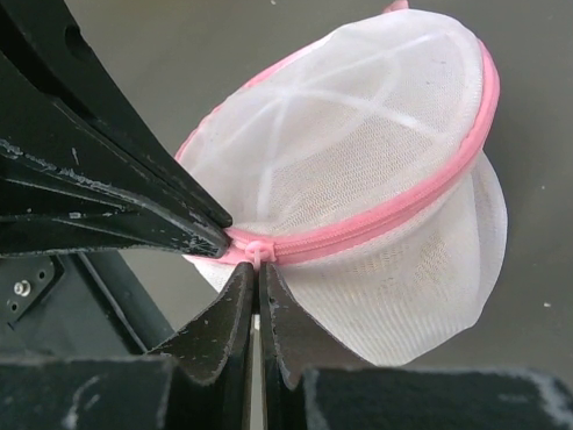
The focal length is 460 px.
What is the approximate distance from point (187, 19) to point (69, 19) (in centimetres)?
28.7

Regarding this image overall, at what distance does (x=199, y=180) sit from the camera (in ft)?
0.58

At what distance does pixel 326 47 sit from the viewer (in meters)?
0.20

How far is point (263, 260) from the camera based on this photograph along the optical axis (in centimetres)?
14.2

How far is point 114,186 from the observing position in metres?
0.12

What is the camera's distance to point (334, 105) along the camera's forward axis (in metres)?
0.17

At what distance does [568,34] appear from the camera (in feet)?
0.89

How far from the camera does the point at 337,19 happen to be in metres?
0.32

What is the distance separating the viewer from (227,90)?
0.35 meters

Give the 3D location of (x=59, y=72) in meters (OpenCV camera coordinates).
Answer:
(-0.054, -0.034, 0.105)

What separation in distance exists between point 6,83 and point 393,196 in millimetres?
109

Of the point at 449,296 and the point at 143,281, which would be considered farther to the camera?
the point at 143,281

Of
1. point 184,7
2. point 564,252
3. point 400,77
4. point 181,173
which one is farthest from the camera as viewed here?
point 184,7

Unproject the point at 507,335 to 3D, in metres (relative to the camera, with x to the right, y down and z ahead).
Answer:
(0.124, 0.068, 0.260)

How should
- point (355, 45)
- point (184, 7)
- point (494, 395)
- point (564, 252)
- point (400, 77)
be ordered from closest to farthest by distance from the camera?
point (494, 395) → point (400, 77) → point (355, 45) → point (564, 252) → point (184, 7)

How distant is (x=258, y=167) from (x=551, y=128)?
0.19 metres

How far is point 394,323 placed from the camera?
192 millimetres

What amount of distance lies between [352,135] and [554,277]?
0.17m

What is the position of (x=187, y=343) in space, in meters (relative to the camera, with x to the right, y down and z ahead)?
(-0.018, 0.023, 0.081)

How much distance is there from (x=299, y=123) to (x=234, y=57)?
20.2cm

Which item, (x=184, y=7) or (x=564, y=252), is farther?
(x=184, y=7)

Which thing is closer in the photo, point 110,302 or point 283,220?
point 283,220

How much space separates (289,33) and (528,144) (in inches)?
7.07
